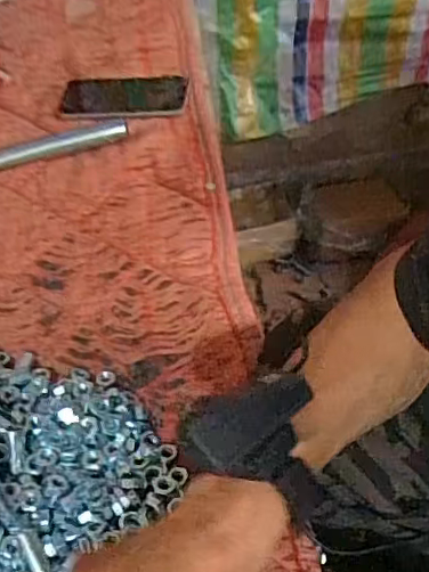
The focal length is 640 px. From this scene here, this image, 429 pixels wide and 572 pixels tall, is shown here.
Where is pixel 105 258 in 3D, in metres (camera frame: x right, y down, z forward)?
(-0.105, -0.024, 0.637)

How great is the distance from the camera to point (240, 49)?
106.9 centimetres

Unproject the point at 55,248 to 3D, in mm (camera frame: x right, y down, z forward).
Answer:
(-157, -33, 649)

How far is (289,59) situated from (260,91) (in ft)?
0.206

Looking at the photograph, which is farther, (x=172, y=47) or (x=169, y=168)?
(x=172, y=47)

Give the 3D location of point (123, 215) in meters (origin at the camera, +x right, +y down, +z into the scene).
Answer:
(-0.092, -0.067, 0.679)

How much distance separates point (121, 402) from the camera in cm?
50.3

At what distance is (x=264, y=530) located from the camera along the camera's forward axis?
0.304 m

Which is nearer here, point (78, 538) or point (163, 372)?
point (78, 538)

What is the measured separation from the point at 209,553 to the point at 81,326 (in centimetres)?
31.9

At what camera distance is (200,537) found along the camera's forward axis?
0.305 m

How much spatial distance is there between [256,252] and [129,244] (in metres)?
0.619

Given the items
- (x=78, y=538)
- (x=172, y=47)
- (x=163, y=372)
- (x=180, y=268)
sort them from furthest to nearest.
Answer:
(x=172, y=47), (x=180, y=268), (x=163, y=372), (x=78, y=538)

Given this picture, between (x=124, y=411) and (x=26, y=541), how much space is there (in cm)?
12.5

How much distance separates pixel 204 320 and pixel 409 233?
85.6 cm

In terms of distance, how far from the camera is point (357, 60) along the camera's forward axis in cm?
114.0

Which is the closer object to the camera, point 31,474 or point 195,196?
point 31,474

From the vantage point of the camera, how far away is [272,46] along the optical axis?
3.569 ft

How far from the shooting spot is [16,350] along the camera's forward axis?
1.827ft

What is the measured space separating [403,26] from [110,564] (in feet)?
3.418

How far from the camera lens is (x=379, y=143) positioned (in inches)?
50.48

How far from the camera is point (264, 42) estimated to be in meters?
1.080

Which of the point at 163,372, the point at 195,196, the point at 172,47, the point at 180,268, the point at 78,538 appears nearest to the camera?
the point at 78,538
